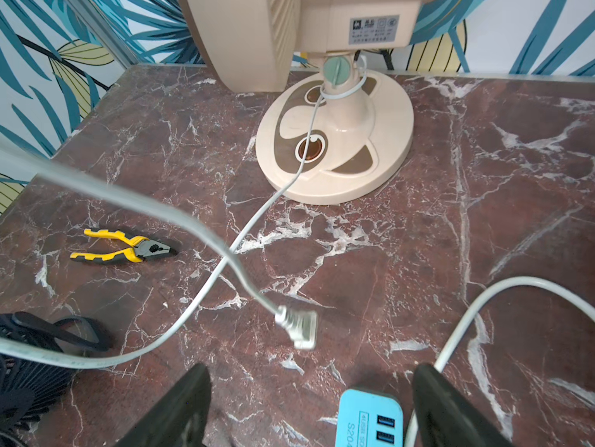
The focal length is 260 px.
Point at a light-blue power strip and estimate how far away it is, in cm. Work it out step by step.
Location: (369, 440)
Edges: (337, 426), (403, 426)
Size in the image = 403 − 337 = 66 px
Actual size ≈ 4.9 cm
Distance from the camera = focal length × actual size / size in the image = 260 × 4.9 / 66 = 19.3 cm
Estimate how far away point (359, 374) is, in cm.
24.3
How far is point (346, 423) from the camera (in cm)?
20.4
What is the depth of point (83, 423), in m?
0.289
